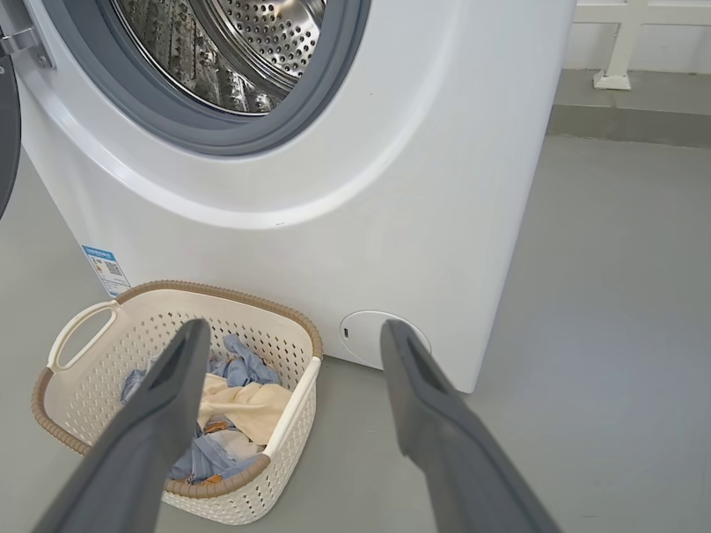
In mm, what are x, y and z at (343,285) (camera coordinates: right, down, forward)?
(-14, 19, 456)

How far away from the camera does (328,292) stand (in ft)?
1.546

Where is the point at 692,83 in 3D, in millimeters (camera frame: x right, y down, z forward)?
(685, -374, 987)

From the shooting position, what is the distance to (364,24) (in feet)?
0.991

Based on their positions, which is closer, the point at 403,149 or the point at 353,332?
the point at 403,149

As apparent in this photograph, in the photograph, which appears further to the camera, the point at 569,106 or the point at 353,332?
the point at 569,106

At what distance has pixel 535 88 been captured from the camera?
284 mm

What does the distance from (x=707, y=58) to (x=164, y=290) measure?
1.201 m

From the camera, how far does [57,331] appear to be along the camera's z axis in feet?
2.028

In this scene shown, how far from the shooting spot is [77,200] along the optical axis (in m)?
0.503

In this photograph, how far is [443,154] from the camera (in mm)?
329

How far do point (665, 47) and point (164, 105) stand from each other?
3.569 feet

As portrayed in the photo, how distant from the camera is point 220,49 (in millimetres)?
558

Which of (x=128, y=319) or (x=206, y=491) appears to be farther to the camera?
(x=128, y=319)

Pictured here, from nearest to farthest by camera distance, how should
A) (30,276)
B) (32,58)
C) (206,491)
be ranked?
(206,491)
(32,58)
(30,276)

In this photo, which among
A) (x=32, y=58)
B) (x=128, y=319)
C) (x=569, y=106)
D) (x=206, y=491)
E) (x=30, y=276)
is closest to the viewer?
(x=206, y=491)

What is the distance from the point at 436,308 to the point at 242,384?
0.702ft

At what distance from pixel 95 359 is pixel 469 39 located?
0.472 meters

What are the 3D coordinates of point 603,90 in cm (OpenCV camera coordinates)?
(50.3, -36.4, 97.8)

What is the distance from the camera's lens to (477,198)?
34.5 centimetres

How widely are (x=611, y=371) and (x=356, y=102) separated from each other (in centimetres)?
44.2

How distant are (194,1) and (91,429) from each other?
536 mm

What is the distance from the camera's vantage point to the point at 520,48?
27.1 centimetres
